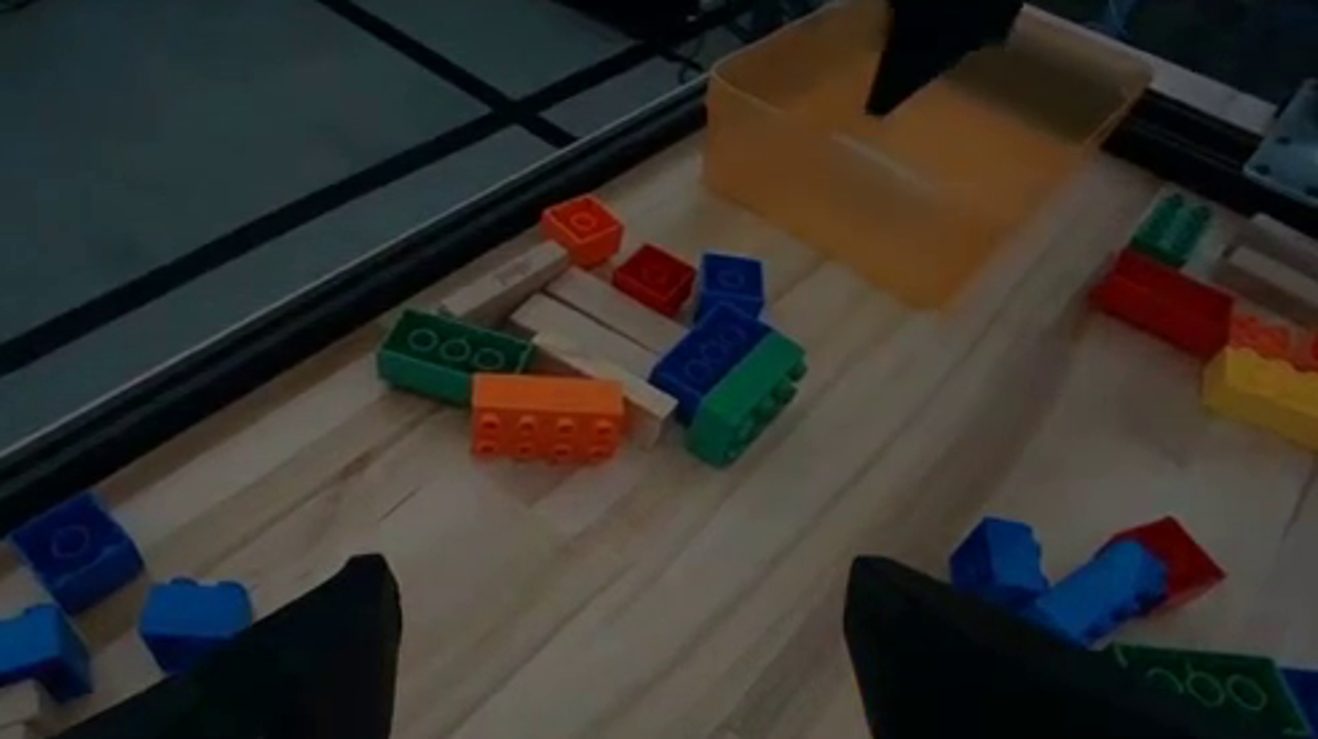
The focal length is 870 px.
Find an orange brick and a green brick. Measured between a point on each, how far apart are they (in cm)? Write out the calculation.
Orange brick: at (547, 419), depth ≈ 36.7 cm
Green brick: at (435, 352), depth ≈ 39.6 cm
Offset in the image plane ≈ 6.1 cm
Depth offset = 39.6 - 36.7 = 2.9 cm
Distance = sqrt(offset in the image plane^2 + depth offset^2) = sqrt(6.1^2 + 2.9^2) = 6.8 cm
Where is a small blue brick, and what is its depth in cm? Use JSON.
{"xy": [196, 617], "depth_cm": 29.0}
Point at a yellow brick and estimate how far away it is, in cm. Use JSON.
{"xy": [1268, 394], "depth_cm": 43.5}
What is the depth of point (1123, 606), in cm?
33.4
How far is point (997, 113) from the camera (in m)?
0.622
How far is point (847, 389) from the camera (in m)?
0.435
